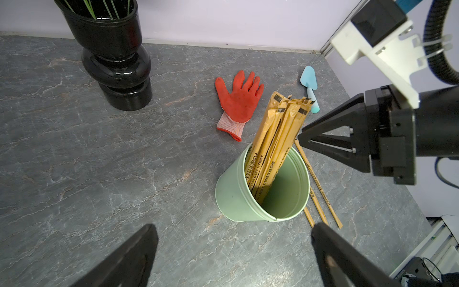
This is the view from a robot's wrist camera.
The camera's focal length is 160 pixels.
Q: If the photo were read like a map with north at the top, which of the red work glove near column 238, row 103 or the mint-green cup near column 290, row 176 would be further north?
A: The red work glove.
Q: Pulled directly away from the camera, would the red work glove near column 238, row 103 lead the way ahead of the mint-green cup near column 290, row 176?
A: Yes.
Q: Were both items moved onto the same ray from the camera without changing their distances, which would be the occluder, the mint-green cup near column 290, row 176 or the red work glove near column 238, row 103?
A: The mint-green cup.
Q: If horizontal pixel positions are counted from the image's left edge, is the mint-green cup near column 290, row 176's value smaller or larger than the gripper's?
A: Larger.
